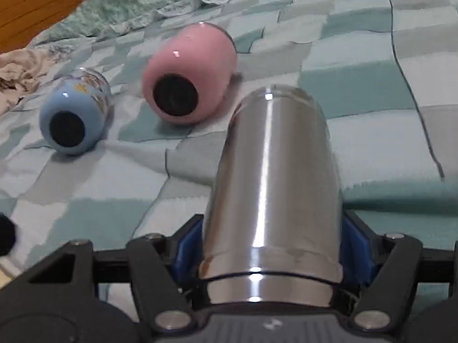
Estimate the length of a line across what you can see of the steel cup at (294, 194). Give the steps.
Real size: about 5.1 cm
Opposite edges: (210, 193), (341, 196)
Apparent size = sqrt((341 - 210)^2 + (196 - 193)^2) = 131 px
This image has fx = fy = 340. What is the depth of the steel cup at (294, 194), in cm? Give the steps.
Distance = focal length * real size / apparent size = 340 * 5.1 / 131 = 13.2 cm
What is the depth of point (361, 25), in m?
0.448
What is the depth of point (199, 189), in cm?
23.8
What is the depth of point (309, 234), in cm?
10.4
